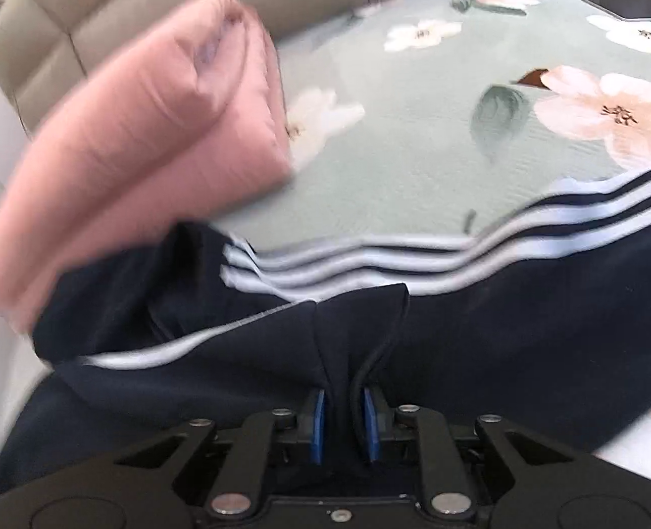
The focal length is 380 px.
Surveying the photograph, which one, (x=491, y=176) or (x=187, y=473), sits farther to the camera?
(x=491, y=176)

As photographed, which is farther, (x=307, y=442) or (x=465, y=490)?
(x=307, y=442)

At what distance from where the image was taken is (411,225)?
0.317 m

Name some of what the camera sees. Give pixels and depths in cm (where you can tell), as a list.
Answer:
- pale green floral cover (415,152): 37.6 cm
- grey headboard (178,1): 68.0 cm
- folded pink quilt (147,142): 38.5 cm
- tablet (632,6)

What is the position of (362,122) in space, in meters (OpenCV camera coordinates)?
(0.045, -0.183, 0.454)

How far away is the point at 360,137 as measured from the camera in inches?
17.11

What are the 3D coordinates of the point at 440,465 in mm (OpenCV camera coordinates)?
(23, 39, 63)

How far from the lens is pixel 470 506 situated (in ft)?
0.161

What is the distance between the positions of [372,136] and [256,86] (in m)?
0.163

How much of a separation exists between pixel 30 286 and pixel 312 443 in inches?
25.96

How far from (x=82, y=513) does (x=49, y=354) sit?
42.0 cm

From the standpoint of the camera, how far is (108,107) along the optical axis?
1.146 ft

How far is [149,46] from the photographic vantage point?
0.312m

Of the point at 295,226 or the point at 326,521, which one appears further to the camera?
the point at 295,226

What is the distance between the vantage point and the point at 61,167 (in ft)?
1.275

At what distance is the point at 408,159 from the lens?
0.374 meters

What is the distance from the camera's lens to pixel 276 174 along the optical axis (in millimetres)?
417

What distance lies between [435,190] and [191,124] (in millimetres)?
270
